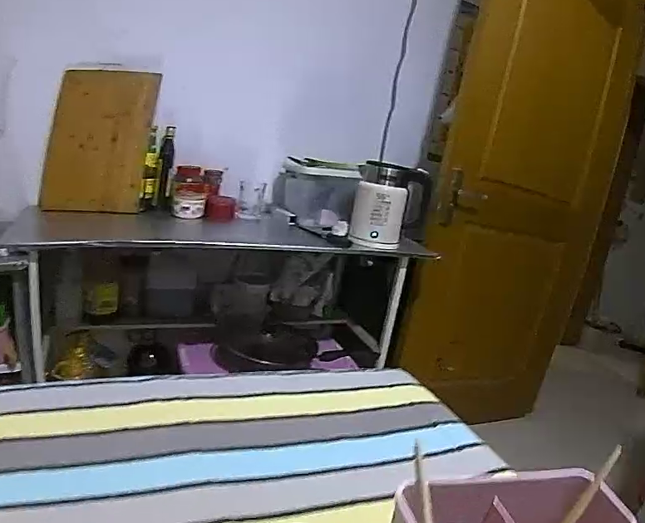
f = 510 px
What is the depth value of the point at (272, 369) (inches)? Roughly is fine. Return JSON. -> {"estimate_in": 55}
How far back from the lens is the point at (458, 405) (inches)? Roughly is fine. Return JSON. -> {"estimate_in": 74}
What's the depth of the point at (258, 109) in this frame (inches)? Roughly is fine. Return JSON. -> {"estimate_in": 64}
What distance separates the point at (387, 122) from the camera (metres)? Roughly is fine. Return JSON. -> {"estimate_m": 1.81}
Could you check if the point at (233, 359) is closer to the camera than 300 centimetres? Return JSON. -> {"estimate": true}
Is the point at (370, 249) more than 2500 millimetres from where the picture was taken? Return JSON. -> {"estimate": false}
